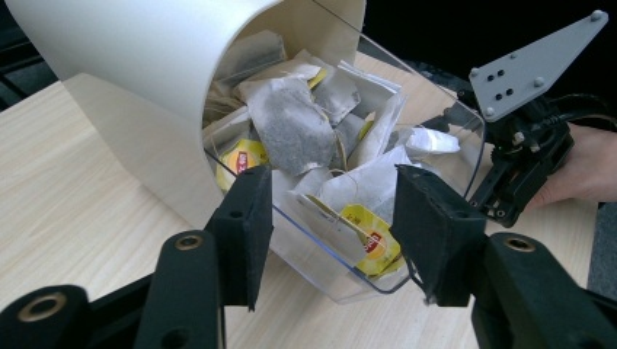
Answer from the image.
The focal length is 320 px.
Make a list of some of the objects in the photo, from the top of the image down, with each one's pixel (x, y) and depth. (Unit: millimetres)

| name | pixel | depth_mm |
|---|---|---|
| tea bag | [248, 55] | 212 |
| tea bag | [374, 90] | 201 |
| tea bag | [336, 95] | 209 |
| tea bag | [297, 138] | 168 |
| tea bag | [376, 141] | 172 |
| yellow tea tag | [246, 153] | 176 |
| tea bag | [371, 185] | 155 |
| yellow tea tag | [381, 250] | 150 |

